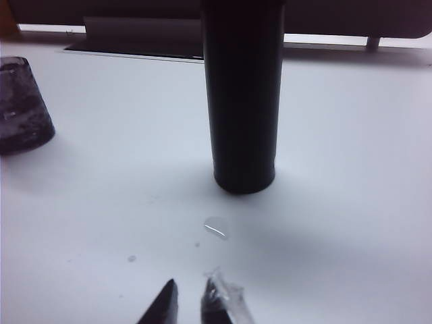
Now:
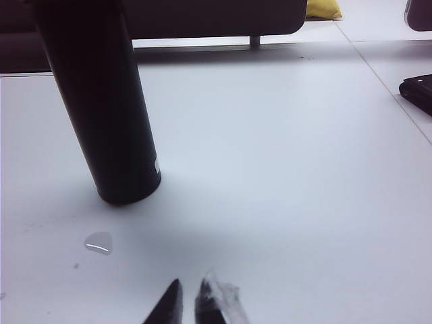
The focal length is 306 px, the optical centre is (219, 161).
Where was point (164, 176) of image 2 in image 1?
[278, 173]
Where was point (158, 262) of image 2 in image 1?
[273, 258]
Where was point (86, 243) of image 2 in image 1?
[205, 224]
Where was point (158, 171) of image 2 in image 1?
[274, 167]
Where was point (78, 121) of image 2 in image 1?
[217, 109]
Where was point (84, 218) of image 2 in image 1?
[201, 200]
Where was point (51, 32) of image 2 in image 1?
[217, 23]
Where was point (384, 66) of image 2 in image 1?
out of view
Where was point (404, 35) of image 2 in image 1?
out of view
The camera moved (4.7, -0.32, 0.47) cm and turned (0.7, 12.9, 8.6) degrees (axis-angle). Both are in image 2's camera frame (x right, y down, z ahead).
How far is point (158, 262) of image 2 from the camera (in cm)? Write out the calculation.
Match in image 1: (273, 258)
Lens distortion: small
With the camera's turn undone = (273, 258) rotated by (-0.7, -12.9, -8.6) degrees = (218, 256)
Disparity in x = 218 − 158 = 60 px
Pixels from centre = 218 − 219 = -1 px
Depth = (focal length × move right − pixels from centre × move ahead) / disparity = (306 × 4.7 − (-1) × 0.47) / 60 = (1438.2 − (-0.47)) / 60 = 1438.67 / 60 = 24.0 cm
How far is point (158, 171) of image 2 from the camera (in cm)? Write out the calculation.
Match in image 1: (274, 167)
Lens distortion: small
With the camera's turn undone = (274, 167) rotated by (-0.7, -12.9, -8.6) degrees = (205, 168)
Disparity in x = 205 − 158 = 47 px
Pixels from centre = 205 − 219 = -14 px
Depth = (focal length × move right − pixels from centre × move ahead) / disparity = (306 × 4.7 − (-14) × 0.47) / 47 = (1438.2 − (-6.58)) / 47 = 1444.78 / 47 = 30.7 cm
